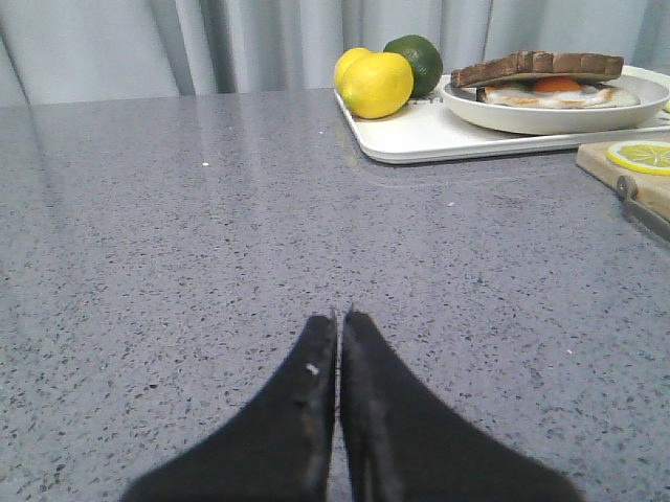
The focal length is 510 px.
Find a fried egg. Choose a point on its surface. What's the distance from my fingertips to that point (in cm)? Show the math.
Where the fingertips would meet: pixel (333, 376), depth: about 11.6 cm
Fried egg: pixel (552, 91), depth: about 47.4 cm
Forward = object depth - fingertip depth = 47.4 - 11.6 = 35.8 cm
Right of the fingertips: about 19.7 cm
Down from the fingertips: about -15.9 cm
Straight-line distance = sqrt(forward^2 + right^2 + down^2) = sqrt(35.8^2 + 19.7^2 + (-15.9)^2) = 43.8 cm
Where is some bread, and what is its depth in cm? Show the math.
Position in the image: (525, 65)
Edge pixels: (536, 52), (537, 78)
Span in the image = sqrt((537 - 536)^2 + (78 - 52)^2) = 26 px
Physical span: about 2.2 cm
Depth = focal length * physical span / span in the image = 510 * 2.2 / 26 = 43.2 cm
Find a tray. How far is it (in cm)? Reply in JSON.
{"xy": [422, 133], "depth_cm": 48.2}
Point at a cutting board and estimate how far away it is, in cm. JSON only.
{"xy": [652, 196], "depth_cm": 31.7}
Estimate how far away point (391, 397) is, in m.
0.077
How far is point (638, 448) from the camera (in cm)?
17.4
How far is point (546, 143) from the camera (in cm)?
41.7
